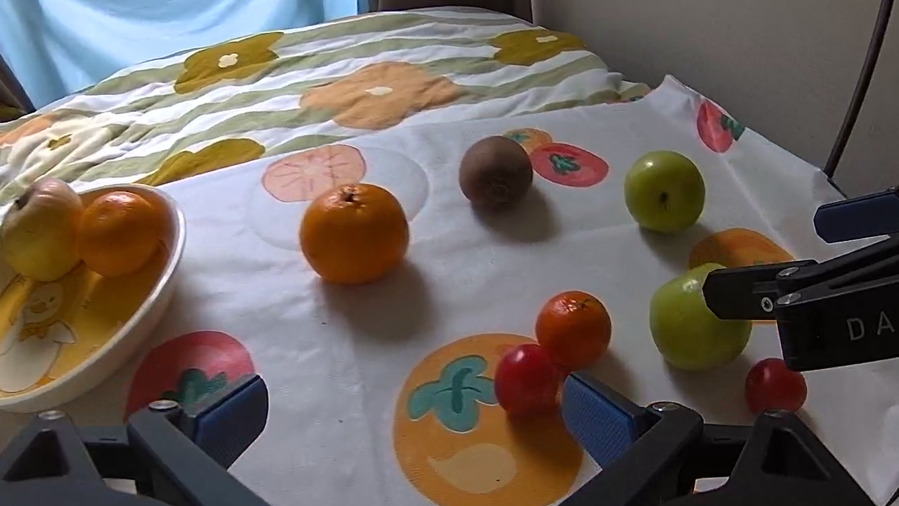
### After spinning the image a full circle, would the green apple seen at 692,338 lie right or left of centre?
right

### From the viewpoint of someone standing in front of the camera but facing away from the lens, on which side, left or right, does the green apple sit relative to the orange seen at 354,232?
right

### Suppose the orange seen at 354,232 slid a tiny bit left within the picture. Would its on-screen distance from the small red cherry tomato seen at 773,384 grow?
yes

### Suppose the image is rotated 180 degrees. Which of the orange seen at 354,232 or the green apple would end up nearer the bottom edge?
the orange

